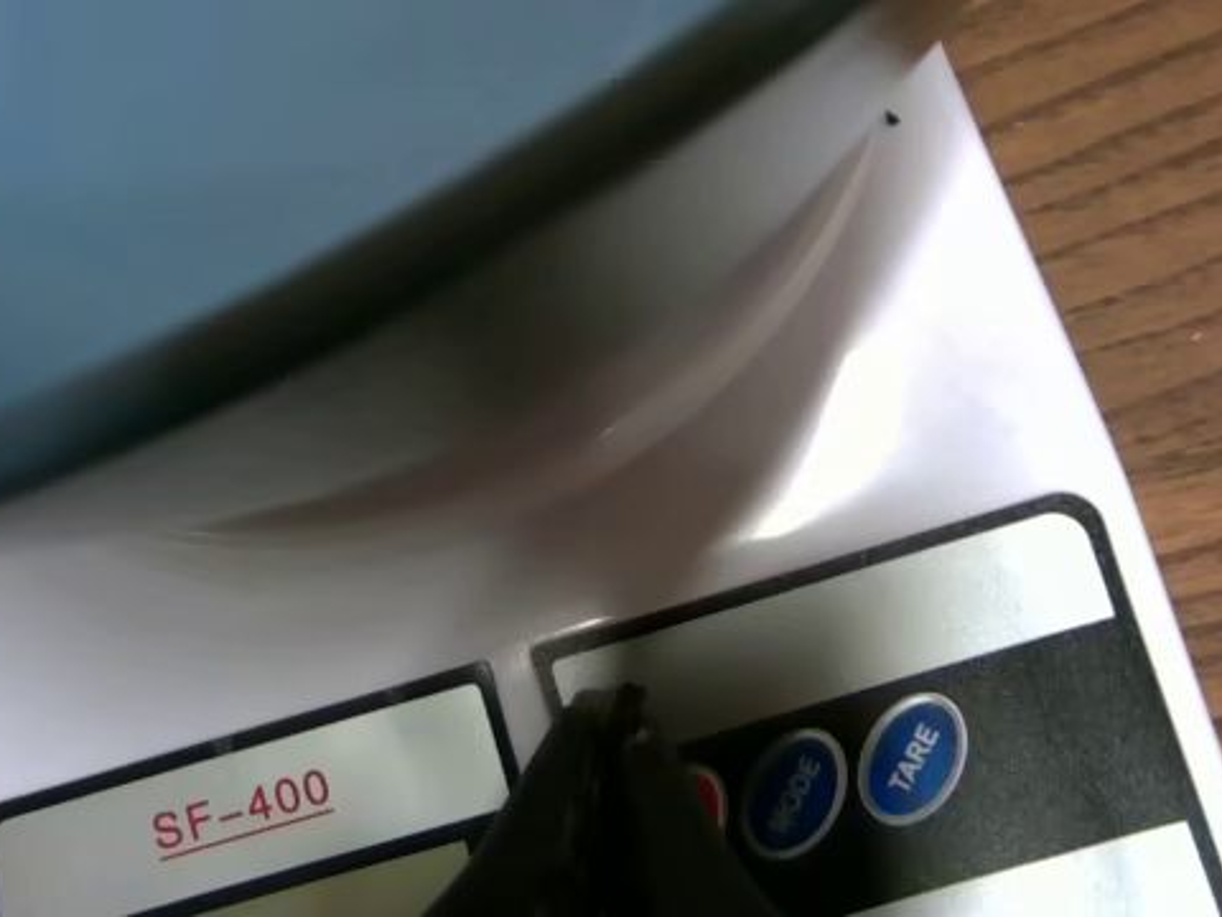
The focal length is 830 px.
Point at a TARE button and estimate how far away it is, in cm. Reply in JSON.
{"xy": [912, 760], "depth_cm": 9.4}
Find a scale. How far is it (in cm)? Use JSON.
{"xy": [240, 704], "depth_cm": 10.0}
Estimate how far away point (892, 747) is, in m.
0.095
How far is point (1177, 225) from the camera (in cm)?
12.3
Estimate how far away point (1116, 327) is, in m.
0.121
